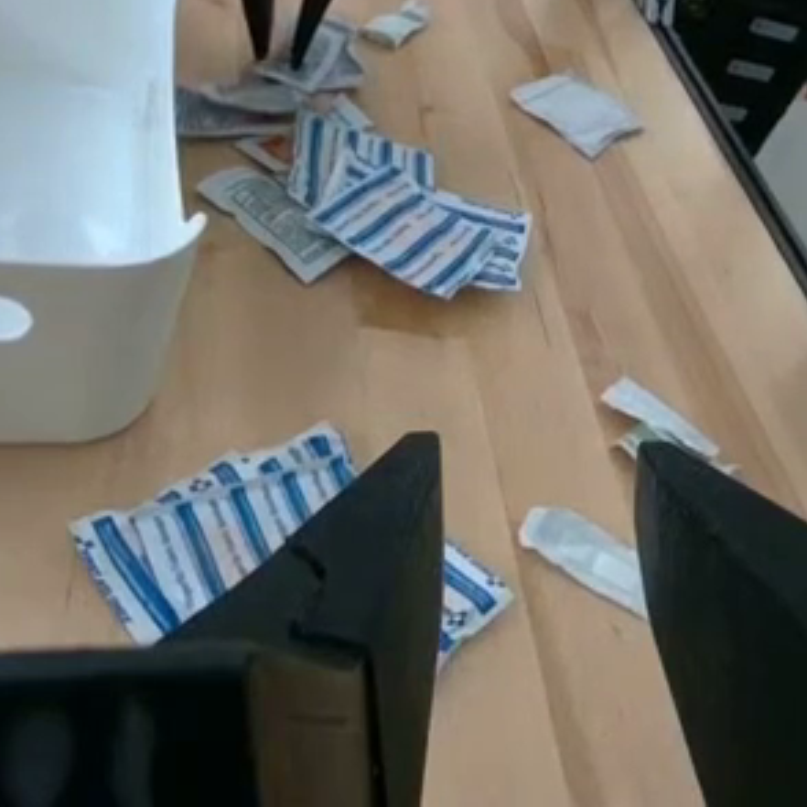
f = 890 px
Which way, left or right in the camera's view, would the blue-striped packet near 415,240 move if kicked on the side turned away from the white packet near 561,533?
Right
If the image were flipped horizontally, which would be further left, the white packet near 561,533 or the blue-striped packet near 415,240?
The white packet
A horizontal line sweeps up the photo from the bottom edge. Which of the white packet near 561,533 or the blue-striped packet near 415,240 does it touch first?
The white packet
